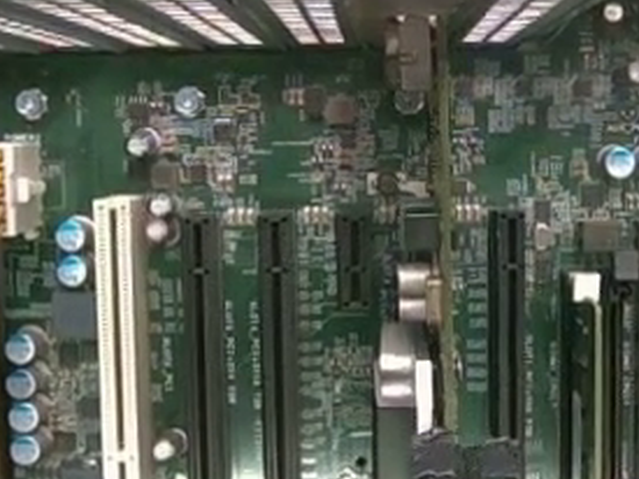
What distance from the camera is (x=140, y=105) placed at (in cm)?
24.7

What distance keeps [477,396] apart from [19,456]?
12.2cm

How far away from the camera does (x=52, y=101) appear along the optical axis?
9.77 inches

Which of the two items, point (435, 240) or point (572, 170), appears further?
point (572, 170)

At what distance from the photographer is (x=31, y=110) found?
0.248m

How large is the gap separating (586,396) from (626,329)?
0.022m

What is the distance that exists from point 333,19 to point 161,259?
0.096 meters

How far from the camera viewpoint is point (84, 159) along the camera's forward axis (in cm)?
24.9

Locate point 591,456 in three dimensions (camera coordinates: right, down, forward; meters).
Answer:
(0.074, 0.059, 0.245)

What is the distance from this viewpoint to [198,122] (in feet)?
0.809

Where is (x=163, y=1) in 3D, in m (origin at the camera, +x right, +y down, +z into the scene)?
(-0.026, -0.040, 0.153)

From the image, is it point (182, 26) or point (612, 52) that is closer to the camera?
point (182, 26)

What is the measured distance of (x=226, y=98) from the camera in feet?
0.805

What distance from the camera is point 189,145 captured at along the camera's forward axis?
247 mm

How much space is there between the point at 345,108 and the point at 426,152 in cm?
2.5

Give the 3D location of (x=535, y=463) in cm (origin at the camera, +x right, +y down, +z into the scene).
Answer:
(5.9, 6.1, 24.9)

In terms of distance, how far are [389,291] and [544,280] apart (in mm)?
42

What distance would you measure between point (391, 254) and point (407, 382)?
0.073 metres

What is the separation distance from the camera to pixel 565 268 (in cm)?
24.3

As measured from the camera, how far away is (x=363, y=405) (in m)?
0.252

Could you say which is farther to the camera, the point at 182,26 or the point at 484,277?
the point at 484,277
